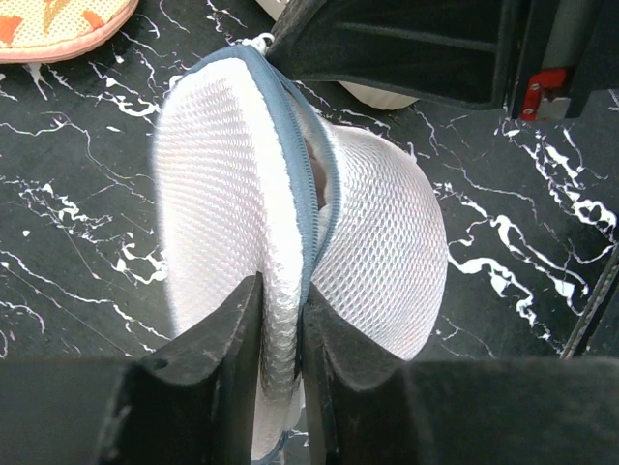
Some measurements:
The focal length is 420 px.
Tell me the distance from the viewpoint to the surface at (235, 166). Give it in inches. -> Looks like 5.6 inches.
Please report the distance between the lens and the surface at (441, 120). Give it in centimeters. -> Roughly 37.6 centimeters from the viewpoint.
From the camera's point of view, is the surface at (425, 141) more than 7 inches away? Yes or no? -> Yes
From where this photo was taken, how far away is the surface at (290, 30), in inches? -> Approximately 5.2 inches.
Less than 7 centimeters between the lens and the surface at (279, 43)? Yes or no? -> No
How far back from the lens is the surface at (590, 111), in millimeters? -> The surface at (590, 111) sits about 406 millimeters away.
